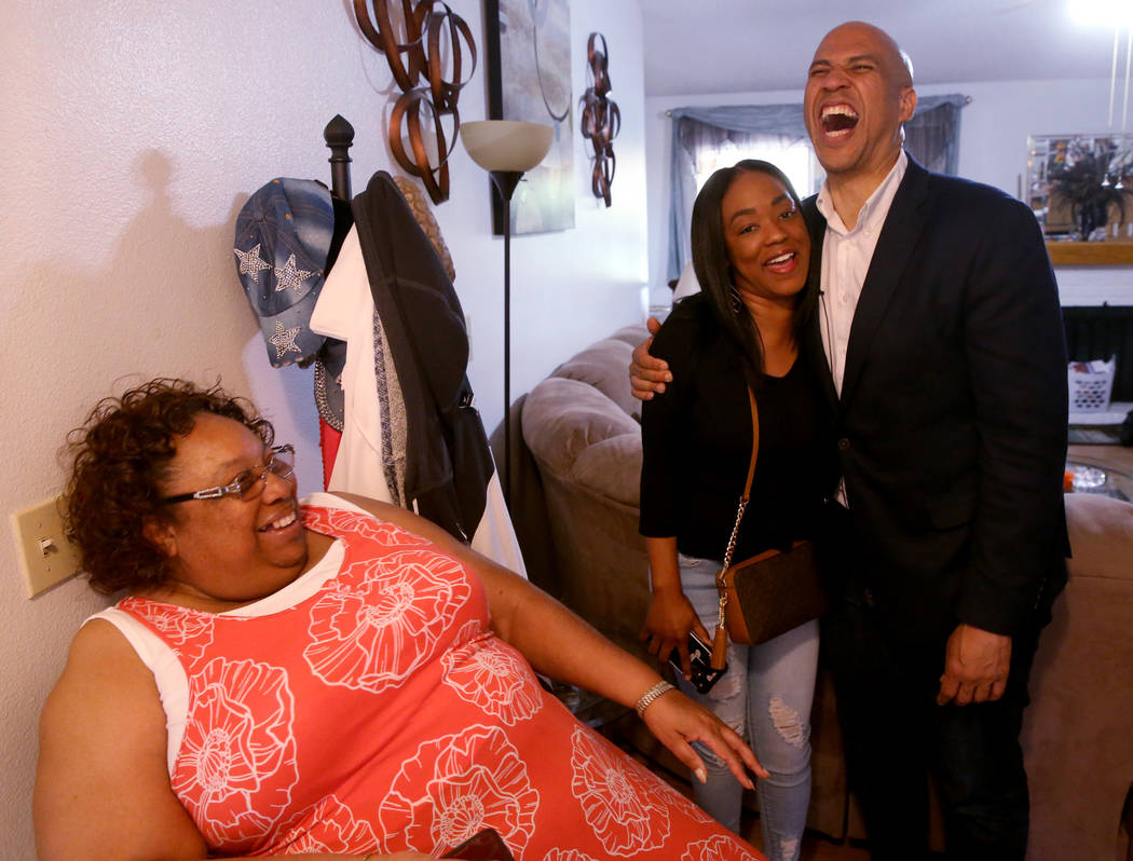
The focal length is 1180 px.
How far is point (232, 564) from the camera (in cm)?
153.5
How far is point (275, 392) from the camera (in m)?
1.94
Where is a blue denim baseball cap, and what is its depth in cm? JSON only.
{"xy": [286, 262], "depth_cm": 175.2}
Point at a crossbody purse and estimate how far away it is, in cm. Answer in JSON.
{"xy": [764, 583], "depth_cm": 186.9}
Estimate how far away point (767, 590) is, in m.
1.87
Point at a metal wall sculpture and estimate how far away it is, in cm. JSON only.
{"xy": [599, 117], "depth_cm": 437.5}
